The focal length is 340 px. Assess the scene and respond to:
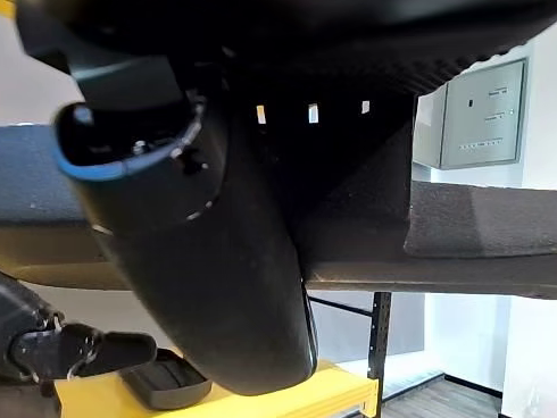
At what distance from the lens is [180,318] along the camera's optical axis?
7.1cm

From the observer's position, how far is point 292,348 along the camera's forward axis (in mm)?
86

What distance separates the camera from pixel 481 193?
93mm

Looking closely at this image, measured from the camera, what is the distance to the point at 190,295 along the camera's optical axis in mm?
68

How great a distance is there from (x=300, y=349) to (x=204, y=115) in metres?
0.06

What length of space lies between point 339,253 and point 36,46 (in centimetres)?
6.9

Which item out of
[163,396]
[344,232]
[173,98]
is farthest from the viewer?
[163,396]

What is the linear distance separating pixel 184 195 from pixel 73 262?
0.198 ft

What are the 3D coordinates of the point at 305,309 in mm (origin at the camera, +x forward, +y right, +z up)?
(89, 7, -26)

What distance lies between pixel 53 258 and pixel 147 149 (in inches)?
2.39

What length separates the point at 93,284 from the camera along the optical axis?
0.12 metres

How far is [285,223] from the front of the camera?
0.08 meters

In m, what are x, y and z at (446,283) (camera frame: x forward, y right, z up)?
(0.093, 0.048, -0.021)

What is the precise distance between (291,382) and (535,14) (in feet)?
0.32

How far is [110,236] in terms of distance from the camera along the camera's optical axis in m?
0.06

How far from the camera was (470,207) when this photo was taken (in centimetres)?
9.0

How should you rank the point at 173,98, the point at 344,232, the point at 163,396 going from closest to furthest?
the point at 173,98, the point at 344,232, the point at 163,396

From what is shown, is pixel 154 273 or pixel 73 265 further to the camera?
pixel 73 265

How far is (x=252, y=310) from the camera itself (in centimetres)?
7.4

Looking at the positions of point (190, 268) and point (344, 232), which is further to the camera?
point (344, 232)

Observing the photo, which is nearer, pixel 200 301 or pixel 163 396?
pixel 200 301

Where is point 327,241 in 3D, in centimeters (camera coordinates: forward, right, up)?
(8.6, 1.3, -0.8)
